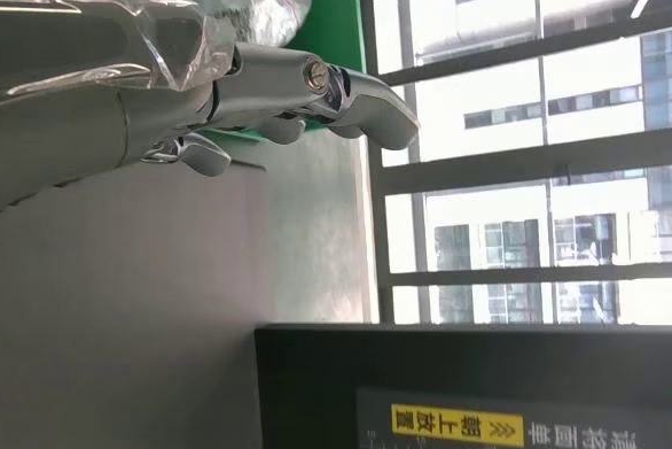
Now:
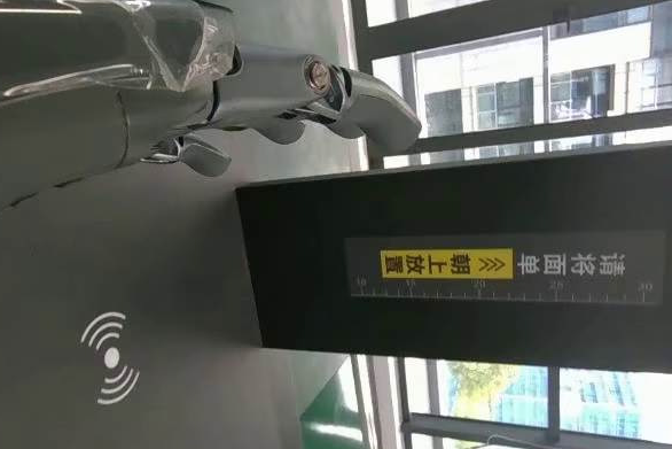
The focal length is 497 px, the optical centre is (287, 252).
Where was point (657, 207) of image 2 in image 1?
[662, 389]
